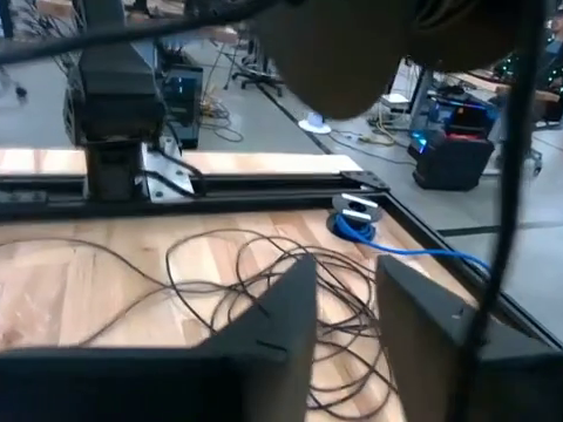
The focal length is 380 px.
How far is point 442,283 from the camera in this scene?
426 millimetres

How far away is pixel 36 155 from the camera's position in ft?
1.738

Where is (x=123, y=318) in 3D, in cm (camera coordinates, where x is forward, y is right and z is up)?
(32.3, -12.9, -8.9)

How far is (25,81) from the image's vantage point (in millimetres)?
3080

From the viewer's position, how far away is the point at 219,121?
3.130m

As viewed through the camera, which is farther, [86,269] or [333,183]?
[333,183]

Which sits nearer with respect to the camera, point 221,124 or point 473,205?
point 473,205

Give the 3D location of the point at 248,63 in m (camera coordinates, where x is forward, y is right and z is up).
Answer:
(4.611, -0.396, 1.784)

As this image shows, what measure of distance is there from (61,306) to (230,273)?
0.145 m

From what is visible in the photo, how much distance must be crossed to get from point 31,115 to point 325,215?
8.908 ft

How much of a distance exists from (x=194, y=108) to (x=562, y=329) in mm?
2340

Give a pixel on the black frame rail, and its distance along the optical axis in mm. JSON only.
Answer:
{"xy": [231, 186], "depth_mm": 519}

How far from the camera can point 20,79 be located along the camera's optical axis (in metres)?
3.114

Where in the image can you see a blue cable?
(409, 251)

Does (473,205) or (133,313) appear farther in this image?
(473,205)

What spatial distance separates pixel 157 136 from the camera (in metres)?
0.416

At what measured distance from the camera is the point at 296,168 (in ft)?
2.092

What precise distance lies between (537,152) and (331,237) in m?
4.035

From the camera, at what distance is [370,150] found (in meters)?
3.157
